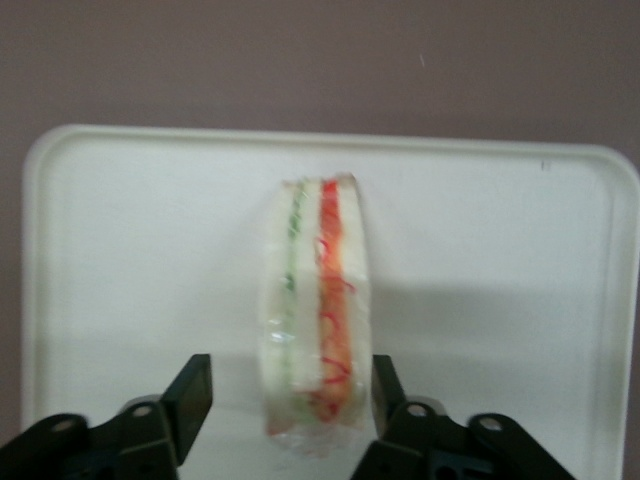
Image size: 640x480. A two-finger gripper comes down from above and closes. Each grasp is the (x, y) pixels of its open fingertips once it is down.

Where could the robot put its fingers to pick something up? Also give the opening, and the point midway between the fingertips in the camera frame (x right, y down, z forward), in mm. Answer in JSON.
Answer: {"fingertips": [[245, 306], [389, 305]], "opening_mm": 71, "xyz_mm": [-3, 30, 192]}

